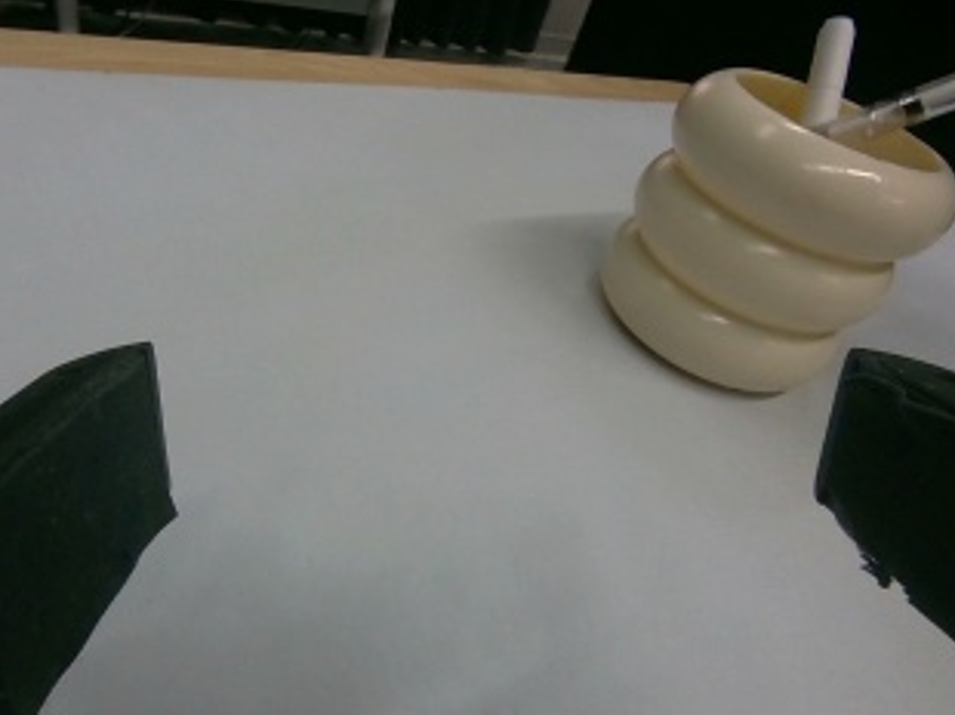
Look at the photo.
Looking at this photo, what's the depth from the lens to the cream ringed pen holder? around 22.5cm
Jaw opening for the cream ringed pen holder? around 9.7cm
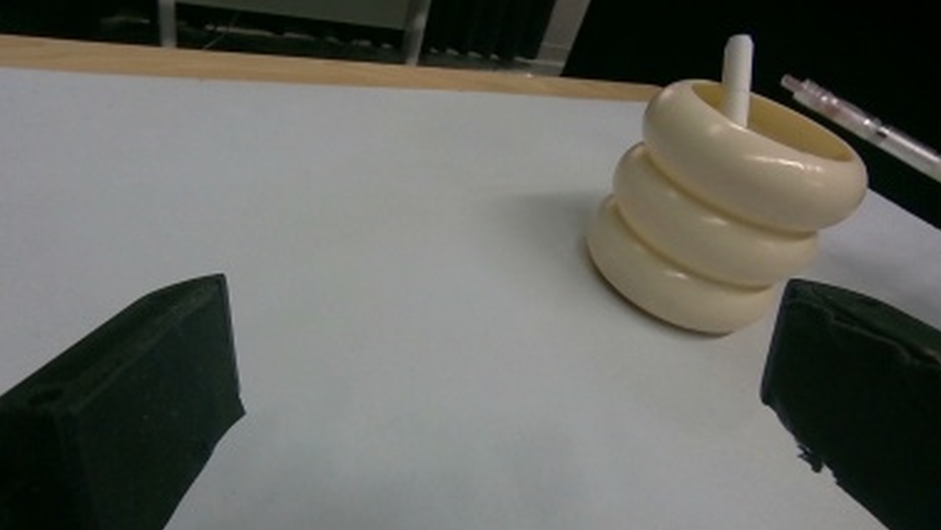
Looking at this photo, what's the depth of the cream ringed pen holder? around 23.4cm
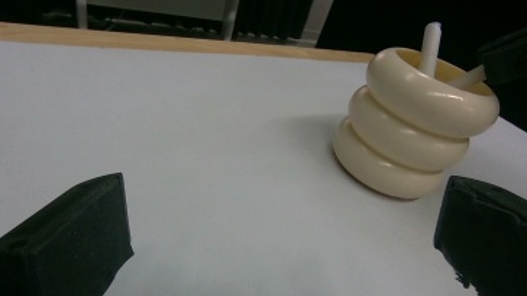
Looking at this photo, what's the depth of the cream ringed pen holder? around 22.7cm
